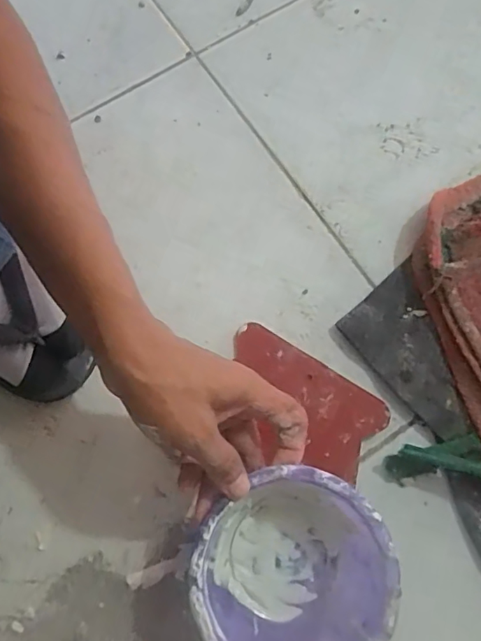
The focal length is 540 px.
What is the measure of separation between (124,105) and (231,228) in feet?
0.55

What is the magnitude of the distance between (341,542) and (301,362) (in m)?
0.13

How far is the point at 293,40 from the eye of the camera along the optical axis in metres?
0.53

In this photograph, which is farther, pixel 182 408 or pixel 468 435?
pixel 468 435

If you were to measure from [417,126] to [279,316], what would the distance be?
8.96 inches

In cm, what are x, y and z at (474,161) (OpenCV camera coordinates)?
(21.4, -14.7, 48.3)

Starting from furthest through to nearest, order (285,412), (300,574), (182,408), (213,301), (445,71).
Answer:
(445,71)
(213,301)
(300,574)
(285,412)
(182,408)

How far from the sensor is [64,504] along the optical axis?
1.409 feet

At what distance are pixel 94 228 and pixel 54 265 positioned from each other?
34 millimetres

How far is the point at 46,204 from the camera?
313mm

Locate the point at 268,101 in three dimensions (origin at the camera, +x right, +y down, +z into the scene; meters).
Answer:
(0.027, -0.213, 0.506)

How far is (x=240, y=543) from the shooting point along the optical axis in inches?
15.81

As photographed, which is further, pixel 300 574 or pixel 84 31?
pixel 84 31

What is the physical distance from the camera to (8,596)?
1.360 ft

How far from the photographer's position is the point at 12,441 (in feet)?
1.45

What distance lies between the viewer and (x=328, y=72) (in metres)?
0.52

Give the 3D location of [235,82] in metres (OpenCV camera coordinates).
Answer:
(-0.005, -0.234, 0.512)

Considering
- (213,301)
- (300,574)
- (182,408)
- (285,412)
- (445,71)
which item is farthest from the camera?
(445,71)

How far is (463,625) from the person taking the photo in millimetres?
403

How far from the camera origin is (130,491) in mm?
430

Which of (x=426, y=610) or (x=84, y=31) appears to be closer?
(x=426, y=610)

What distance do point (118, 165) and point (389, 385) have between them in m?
0.31

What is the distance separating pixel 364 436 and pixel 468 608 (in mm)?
139
